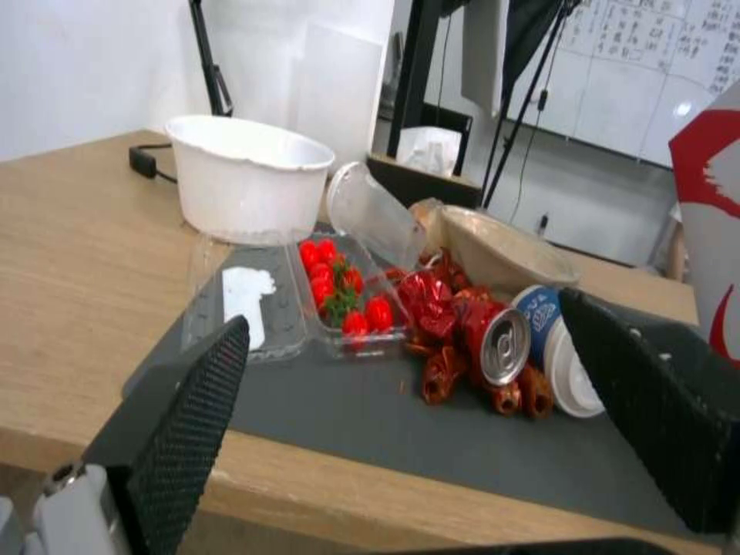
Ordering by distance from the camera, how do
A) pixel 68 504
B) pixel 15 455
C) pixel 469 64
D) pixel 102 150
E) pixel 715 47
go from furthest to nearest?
pixel 715 47, pixel 469 64, pixel 102 150, pixel 15 455, pixel 68 504

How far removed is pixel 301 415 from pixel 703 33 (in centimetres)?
315.7

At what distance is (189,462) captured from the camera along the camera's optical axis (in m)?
0.084

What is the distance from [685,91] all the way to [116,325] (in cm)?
320.0

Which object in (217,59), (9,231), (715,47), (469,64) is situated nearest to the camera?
(9,231)

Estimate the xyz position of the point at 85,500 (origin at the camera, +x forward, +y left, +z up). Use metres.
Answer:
(0.061, 0.048, -0.027)

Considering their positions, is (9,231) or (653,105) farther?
(653,105)

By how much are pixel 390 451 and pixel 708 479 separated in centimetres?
21.9

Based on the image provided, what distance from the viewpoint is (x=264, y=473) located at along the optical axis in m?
0.234

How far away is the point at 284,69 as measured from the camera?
29.43 inches

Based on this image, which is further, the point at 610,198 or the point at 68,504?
the point at 610,198

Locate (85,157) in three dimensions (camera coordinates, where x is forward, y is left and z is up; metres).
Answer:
(0.586, 0.459, 0.154)

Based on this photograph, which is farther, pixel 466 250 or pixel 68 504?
pixel 466 250

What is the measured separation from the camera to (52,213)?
1.417ft

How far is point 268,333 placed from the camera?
0.333m

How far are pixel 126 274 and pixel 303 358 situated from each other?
20.0cm

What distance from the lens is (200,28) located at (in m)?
0.644

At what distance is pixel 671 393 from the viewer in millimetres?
75

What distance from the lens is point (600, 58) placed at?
231.8cm

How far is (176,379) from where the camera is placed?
0.277ft

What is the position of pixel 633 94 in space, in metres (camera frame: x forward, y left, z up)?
(2.379, -1.691, 0.928)

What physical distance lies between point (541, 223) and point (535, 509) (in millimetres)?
3063

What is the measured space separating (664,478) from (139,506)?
0.106 meters
